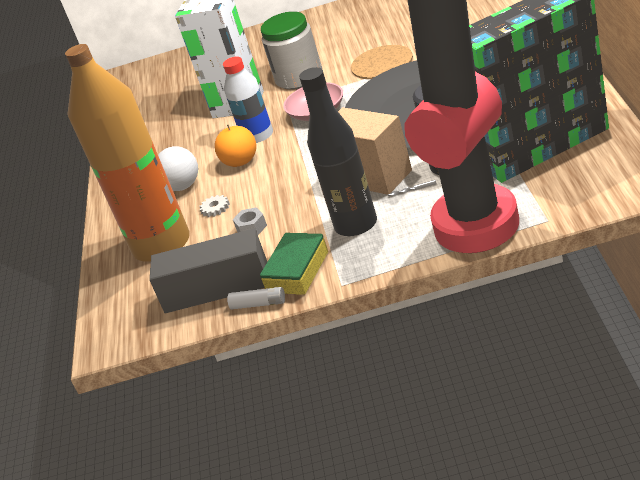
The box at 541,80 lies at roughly 4.5 feet from the camera.
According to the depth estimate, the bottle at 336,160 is 4.5 feet from the camera.
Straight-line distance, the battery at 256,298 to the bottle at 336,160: 0.7 feet.
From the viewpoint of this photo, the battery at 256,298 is 4.4 feet away.
